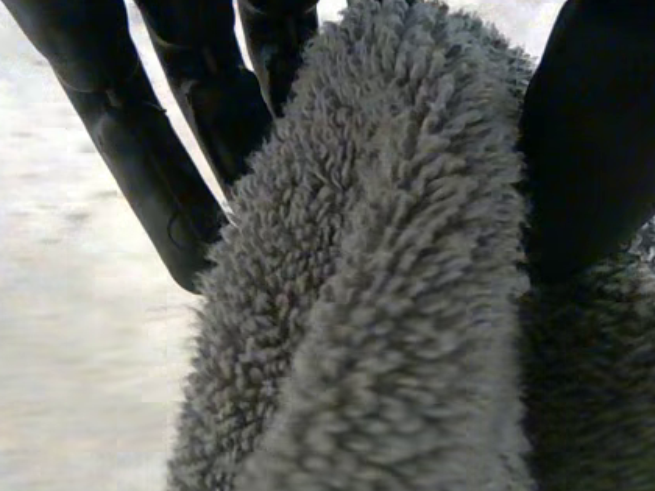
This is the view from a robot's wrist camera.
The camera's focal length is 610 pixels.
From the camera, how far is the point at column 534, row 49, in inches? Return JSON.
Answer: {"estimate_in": 35.8}
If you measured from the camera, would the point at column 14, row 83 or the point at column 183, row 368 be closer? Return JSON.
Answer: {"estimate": "point at column 183, row 368"}
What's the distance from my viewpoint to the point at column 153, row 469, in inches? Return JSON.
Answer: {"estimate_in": 21.6}
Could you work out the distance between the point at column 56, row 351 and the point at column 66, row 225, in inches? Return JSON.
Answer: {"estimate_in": 5.4}
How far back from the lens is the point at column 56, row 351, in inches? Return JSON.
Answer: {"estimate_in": 23.0}
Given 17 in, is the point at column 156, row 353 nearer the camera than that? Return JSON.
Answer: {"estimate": false}
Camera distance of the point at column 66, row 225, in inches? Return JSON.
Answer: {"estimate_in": 25.5}
